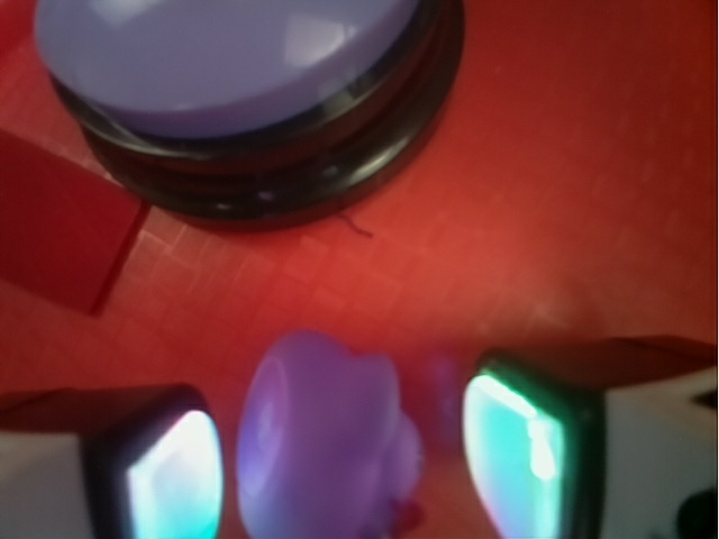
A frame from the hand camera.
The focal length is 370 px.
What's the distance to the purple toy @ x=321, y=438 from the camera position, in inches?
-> 2 inches
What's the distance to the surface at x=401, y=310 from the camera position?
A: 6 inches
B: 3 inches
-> B
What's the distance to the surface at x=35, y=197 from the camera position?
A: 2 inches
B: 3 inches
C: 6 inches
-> B
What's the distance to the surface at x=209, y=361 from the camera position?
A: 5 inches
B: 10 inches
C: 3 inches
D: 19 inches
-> C
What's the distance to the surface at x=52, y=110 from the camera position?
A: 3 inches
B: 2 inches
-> A
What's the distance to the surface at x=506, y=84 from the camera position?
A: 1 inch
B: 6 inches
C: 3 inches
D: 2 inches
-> C
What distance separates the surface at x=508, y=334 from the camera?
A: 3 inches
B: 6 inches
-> A
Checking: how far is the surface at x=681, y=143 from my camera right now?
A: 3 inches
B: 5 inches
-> A
